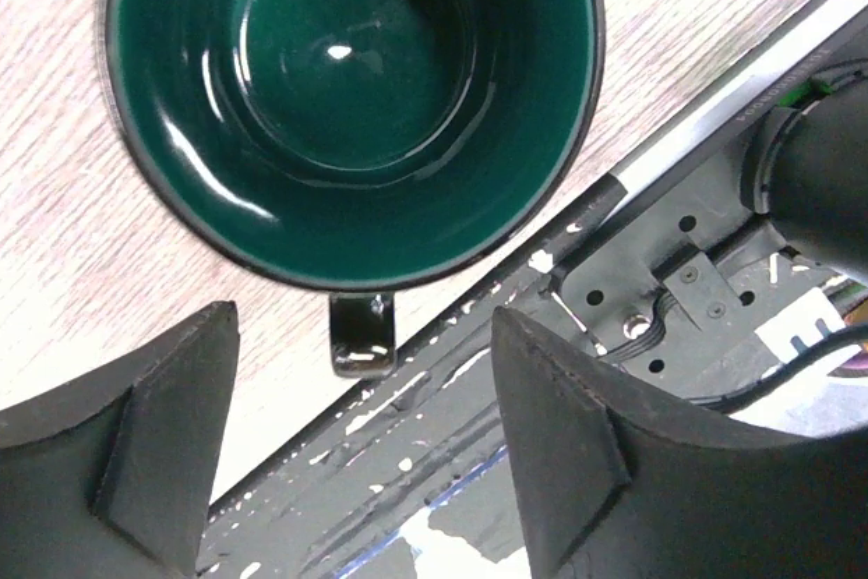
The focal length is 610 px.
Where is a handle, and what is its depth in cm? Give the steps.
Pixel: (362, 331)
Opposite edges: (331, 336), (394, 335)
Apparent span = sqrt((394 - 331)^2 + (336 - 335)^2) = 63 px
Actual span: about 1.4 cm
Depth = focal length * actual span / apparent span = 610 * 1.4 / 63 = 13.6 cm
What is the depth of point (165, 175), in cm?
10.9
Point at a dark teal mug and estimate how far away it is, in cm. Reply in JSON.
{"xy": [353, 49], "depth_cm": 18.5}
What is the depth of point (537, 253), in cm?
22.2
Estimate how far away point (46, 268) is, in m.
0.21
